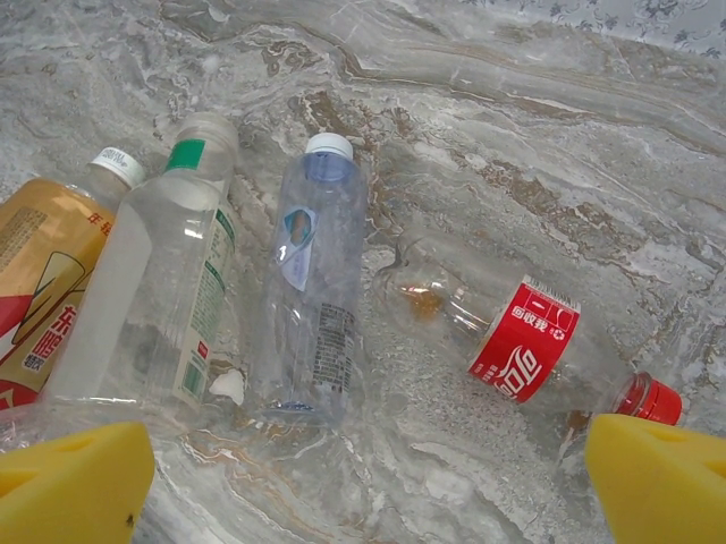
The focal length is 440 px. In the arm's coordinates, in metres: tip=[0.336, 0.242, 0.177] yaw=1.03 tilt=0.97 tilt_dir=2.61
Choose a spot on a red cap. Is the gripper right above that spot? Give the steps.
Red cap: at (661, 407)
Going straight down, the gripper lands at: (374, 492)
Error right in the picture ~ 0.135 m
Error up in the picture ~ 0.031 m
Picture right, in the arm's axes = (cos(yaw), sin(yaw)) = (cos(1.03), sin(1.03)) = (0.515, 0.857)
Picture up, in the arm's axes = (-sin(yaw), cos(yaw)) = (-0.857, 0.515)
Move = error right * picture right + error up * picture up = 0.135 * (0.515, 0.857) + 0.031 * (-0.857, 0.515) = (0.043, 0.132) m
New position = tip + move = (0.336, 0.242) + (0.043, 0.132) = (0.379, 0.374) m
Distance to move = sqrt(0.043**2 + 0.132**2) = 0.139 m
Lined up (within 0.02 m)? 0.139 >= 0.02, so no
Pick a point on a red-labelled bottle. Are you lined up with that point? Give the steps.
Red-labelled bottle: at (525, 339)
Going straight down, the gripper lands at: (374, 492)
Error right in the picture ~ 0.072 m
Error up in the picture ~ 0.059 m
Picture right, in the arm's axes = (cos(yaw), sin(yaw)) = (cos(1.03), sin(1.03)) = (0.515, 0.857)
Picture up, in the arm's axes = (-sin(yaw), cos(yaw)) = (-0.857, 0.515)
Move = error right * picture right + error up * picture up = 0.072 * (0.515, 0.857) + 0.059 * (-0.857, 0.515) = (-0.013, 0.092) m
New position = tip + move = (0.336, 0.242) + (-0.013, 0.092) = (0.323, 0.334) m
Distance to move = sqrt((-0.013)**2 + 0.092**2) = 0.093 m
Lined up (within 0.02 m)? 0.093 >= 0.02, so no
